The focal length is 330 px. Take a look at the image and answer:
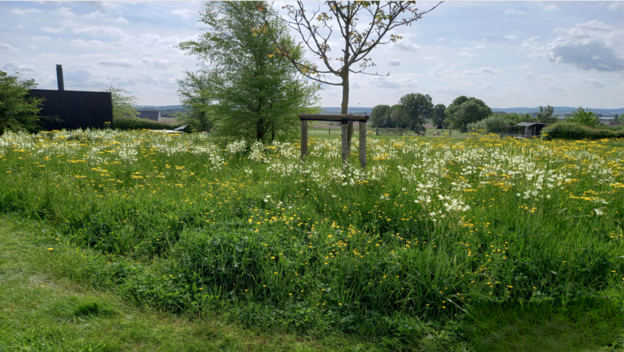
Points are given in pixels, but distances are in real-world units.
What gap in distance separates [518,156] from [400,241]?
15.1ft

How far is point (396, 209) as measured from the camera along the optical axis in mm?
4945

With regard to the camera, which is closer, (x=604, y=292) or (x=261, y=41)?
(x=604, y=292)

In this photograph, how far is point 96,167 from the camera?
8102 mm

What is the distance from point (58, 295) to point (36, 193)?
3764 mm

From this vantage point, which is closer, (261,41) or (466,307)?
(466,307)

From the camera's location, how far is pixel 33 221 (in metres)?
5.47

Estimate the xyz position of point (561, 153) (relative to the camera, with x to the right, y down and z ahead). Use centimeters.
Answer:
(665, -61, 873)

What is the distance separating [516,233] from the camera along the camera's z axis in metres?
4.09

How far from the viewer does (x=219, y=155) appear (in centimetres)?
1027

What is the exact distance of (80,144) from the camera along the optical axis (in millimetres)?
11320

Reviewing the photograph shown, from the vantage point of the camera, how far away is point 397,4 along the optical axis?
6570 mm

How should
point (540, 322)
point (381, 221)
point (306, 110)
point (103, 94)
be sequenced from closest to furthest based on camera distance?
point (540, 322), point (381, 221), point (306, 110), point (103, 94)

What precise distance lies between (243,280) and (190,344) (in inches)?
34.7

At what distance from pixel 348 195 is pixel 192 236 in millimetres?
2587

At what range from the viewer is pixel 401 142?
477 inches

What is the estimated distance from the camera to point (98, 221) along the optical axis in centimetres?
504

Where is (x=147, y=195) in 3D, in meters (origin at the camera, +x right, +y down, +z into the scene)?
(-2.98, 0.35, 5.92)

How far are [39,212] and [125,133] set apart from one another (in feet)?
36.8

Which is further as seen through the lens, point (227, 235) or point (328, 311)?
point (227, 235)

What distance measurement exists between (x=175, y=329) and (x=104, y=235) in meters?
2.59

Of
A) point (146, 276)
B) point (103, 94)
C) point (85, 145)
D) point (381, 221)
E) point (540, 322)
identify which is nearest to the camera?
point (540, 322)

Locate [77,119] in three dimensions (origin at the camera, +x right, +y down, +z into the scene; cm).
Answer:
(-1917, -464, 2678)
